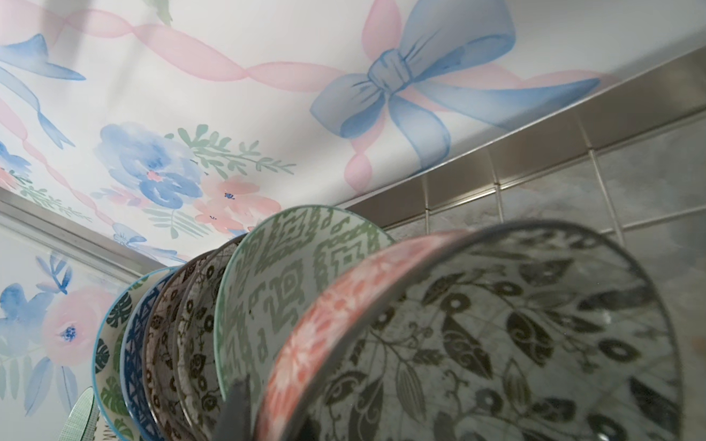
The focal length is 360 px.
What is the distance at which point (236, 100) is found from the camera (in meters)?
0.292

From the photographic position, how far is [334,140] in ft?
1.042

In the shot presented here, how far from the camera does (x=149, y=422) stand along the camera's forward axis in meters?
0.188

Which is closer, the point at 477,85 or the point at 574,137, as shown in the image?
the point at 574,137

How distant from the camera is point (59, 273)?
0.604m

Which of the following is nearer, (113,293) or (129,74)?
(129,74)

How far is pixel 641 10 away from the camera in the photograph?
0.217 metres

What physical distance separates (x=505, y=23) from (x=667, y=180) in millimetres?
105

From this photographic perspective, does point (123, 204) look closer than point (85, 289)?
Yes

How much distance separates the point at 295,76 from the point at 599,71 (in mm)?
185

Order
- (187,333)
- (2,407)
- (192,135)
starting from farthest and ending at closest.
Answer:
(2,407) → (192,135) → (187,333)

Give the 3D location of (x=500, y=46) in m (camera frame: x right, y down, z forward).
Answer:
(0.085, -0.099, 0.238)

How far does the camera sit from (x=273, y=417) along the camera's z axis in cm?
6.9

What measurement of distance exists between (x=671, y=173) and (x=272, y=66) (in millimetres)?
227

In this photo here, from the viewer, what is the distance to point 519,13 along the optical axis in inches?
8.68

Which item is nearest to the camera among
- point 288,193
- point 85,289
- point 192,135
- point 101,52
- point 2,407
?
point 101,52

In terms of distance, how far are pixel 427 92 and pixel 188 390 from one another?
0.230 meters

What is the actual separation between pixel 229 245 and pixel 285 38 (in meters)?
0.145

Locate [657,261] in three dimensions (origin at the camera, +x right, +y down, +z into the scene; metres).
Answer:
(0.125, 0.015, 0.191)

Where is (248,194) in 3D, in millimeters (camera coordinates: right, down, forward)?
(-124, -28, 404)

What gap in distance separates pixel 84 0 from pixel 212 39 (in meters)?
0.103

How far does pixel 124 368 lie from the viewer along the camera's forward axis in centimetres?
19.1

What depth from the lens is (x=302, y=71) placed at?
0.262 meters
